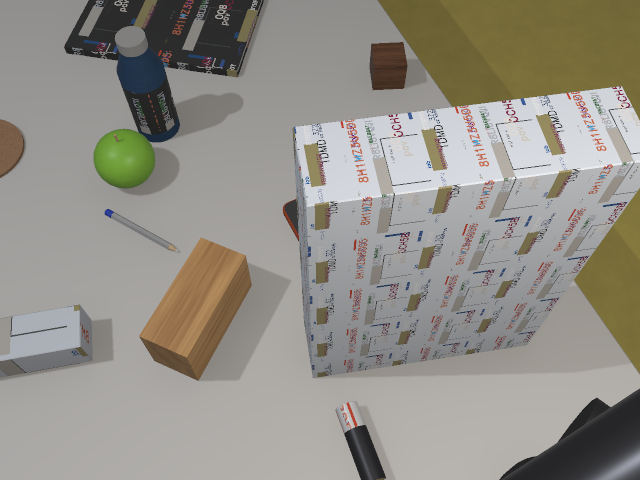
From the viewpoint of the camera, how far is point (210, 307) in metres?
0.596

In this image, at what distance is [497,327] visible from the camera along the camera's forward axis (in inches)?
23.14

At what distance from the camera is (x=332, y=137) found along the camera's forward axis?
1.303 ft

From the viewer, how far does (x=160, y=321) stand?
0.590 metres

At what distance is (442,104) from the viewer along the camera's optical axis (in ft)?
2.617

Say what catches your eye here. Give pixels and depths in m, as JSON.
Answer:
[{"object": "bottle", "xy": [146, 86], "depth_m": 0.693}, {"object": "box", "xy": [454, 222], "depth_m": 0.415}]

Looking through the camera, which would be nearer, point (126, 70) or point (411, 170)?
point (411, 170)

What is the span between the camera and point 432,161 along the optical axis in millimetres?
388

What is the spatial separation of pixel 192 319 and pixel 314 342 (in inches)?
4.58

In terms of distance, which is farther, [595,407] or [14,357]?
[14,357]

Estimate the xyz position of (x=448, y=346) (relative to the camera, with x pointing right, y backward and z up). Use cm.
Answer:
(11.7, -61.0, -9.7)

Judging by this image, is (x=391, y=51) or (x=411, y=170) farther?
(x=391, y=51)

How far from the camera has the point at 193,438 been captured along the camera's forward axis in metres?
0.600

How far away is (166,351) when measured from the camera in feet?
1.921

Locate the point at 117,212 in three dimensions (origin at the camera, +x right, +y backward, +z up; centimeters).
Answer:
(-21.9, -72.2, 3.0)

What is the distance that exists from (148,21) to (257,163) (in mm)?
264

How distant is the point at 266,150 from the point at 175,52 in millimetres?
187

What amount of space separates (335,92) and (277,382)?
366 millimetres
